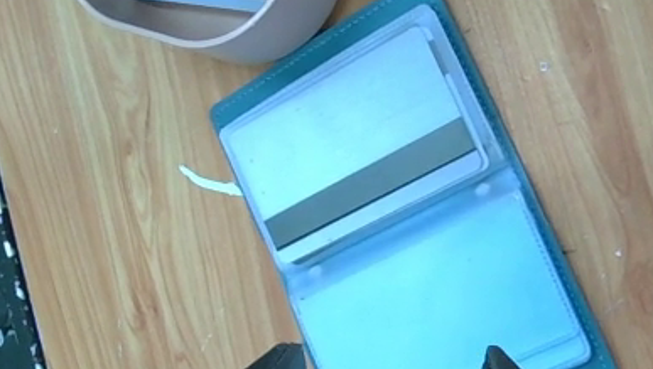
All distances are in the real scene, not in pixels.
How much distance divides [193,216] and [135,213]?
2.9 cm

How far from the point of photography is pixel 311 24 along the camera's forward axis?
27.1 cm

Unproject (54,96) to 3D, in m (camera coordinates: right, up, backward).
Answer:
(-0.120, 0.038, -0.347)

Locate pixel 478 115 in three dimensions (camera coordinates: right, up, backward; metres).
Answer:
(0.052, 0.023, -0.246)

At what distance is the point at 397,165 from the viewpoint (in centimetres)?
25.7

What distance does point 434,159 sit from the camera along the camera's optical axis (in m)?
0.252

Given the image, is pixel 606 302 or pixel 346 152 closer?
pixel 606 302

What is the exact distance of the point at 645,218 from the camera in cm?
23.1

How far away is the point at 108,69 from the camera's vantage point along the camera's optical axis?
1.096 feet

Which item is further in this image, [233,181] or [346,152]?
[233,181]

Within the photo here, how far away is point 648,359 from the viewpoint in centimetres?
22.7

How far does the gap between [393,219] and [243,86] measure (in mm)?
83

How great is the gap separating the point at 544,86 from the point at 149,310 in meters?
0.188

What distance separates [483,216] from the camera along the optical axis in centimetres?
24.6

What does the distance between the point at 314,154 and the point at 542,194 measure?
84 mm

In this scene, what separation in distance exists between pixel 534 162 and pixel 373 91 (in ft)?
0.202

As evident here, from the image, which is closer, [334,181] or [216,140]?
[334,181]

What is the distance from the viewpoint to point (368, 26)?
0.888 ft

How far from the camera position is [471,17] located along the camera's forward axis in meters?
0.262

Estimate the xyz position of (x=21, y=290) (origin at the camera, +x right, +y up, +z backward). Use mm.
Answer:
(-141, -50, -352)

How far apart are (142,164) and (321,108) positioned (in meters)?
0.095

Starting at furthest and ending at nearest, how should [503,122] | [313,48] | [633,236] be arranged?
[313,48], [503,122], [633,236]

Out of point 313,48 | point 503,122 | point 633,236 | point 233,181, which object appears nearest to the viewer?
point 633,236
